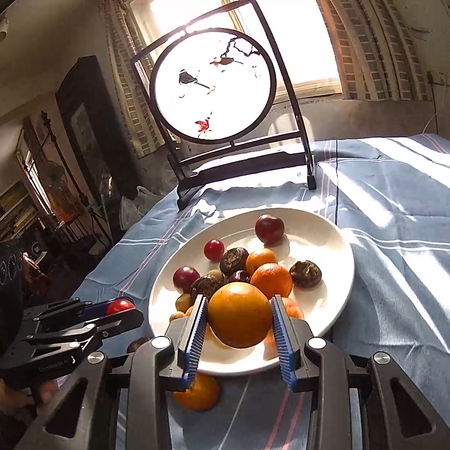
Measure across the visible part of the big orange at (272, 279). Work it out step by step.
True span ≈ 4.2 cm
Edges: (258, 267), (289, 294)
Apparent span = √((289 - 258)² + (294 - 267)²) = 41 px
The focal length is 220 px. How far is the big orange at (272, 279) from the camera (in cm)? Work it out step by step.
Distance from the camera = focal length · true span / apparent span = 220 · 4.2 / 41 = 22.5 cm
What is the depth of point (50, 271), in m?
2.549
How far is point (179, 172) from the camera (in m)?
0.574
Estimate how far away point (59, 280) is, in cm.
234.4
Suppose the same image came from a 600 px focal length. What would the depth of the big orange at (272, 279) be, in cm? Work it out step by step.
Distance from the camera = focal length · true span / apparent span = 600 · 4.2 / 41 = 61.5 cm
